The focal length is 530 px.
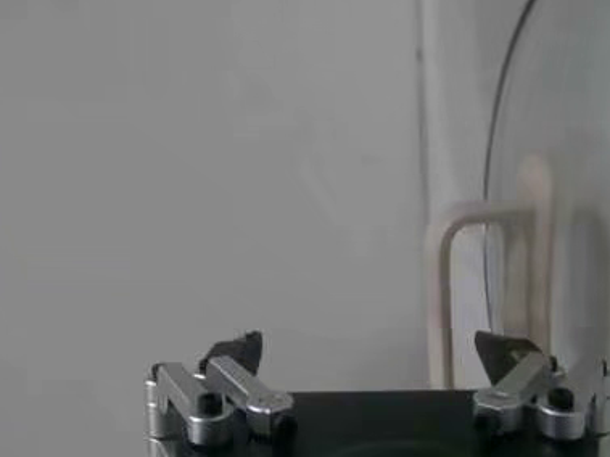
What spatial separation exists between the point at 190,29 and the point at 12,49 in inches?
7.36

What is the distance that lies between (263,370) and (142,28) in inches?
15.65

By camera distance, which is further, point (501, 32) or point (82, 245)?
point (82, 245)

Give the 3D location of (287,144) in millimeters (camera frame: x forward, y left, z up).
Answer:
(573, 18, 91)

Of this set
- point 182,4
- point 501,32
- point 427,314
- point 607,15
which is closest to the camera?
point 607,15

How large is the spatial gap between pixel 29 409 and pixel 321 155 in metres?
0.451

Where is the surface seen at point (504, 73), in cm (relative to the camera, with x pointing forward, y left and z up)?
(28.8, -11.2, 8.7)

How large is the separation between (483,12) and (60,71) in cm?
44.0

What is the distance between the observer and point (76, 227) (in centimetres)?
59.9

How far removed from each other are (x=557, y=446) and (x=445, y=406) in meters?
0.034

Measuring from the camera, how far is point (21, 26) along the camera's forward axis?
560mm

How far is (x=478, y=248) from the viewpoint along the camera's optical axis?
39.0 centimetres

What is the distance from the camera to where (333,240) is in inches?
23.21

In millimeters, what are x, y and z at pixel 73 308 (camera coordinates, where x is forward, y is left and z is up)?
(616, 260, -89)

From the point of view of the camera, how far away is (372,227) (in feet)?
1.919

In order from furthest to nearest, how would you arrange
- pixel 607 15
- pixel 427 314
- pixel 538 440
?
pixel 427 314, pixel 607 15, pixel 538 440

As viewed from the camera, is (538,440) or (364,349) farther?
(364,349)

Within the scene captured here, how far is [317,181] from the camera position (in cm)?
57.8

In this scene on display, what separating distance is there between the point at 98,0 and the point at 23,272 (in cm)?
30.6

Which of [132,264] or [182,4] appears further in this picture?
[132,264]

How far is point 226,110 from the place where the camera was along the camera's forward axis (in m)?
0.569

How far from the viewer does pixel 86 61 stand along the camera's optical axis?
0.565m

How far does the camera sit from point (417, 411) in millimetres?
163
